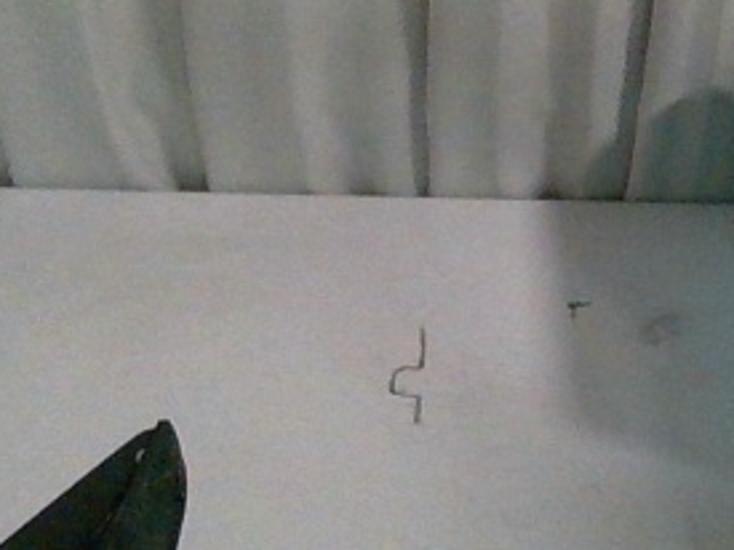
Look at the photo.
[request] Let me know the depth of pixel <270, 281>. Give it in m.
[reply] 0.588 meters
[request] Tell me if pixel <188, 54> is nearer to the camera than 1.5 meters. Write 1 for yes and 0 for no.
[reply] 1
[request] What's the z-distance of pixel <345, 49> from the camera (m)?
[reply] 0.596 meters
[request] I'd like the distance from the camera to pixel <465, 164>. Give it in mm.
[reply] 635 millimeters
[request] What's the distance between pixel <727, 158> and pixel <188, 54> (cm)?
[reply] 31.5 centimeters
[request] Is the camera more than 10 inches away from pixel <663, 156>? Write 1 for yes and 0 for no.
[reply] 1
